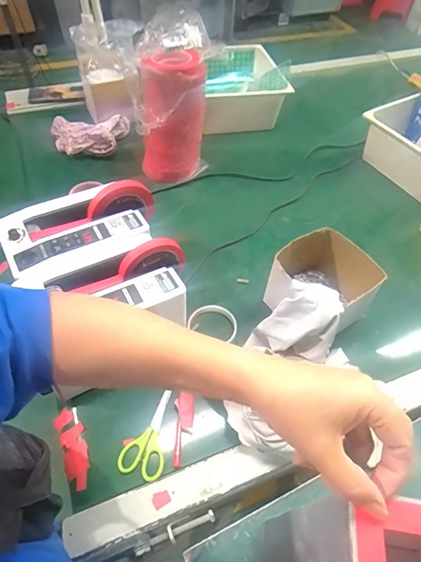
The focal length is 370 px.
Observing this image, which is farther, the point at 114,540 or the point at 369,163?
the point at 369,163

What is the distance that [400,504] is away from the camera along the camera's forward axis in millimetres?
220

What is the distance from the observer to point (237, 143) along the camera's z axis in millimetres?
988

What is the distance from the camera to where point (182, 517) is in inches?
18.66

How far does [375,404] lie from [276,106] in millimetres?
948

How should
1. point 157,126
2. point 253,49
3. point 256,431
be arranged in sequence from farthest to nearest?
1. point 253,49
2. point 157,126
3. point 256,431

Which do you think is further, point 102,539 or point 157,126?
point 157,126

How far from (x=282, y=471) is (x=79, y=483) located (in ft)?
0.894

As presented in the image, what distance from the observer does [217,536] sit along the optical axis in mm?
466

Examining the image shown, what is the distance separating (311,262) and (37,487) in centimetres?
52.9

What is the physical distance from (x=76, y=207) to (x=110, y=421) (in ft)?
1.111

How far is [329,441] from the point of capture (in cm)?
21.0

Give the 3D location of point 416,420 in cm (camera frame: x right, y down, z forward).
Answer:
(31.6, 21.4, 57.0)

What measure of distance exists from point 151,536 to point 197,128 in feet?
2.426

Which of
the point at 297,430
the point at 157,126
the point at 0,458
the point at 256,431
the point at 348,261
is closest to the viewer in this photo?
the point at 297,430

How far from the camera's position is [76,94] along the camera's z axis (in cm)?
106.3

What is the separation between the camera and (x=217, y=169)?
3.019 feet

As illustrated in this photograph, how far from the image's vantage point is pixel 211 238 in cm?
76.8

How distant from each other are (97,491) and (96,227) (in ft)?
1.220

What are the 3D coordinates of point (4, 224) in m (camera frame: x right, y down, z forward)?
(-0.311, -0.086, 0.562)

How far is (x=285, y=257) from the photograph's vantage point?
0.643m

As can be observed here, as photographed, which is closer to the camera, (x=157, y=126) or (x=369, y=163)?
(x=157, y=126)

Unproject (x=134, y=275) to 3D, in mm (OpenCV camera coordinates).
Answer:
(-108, -8, 527)
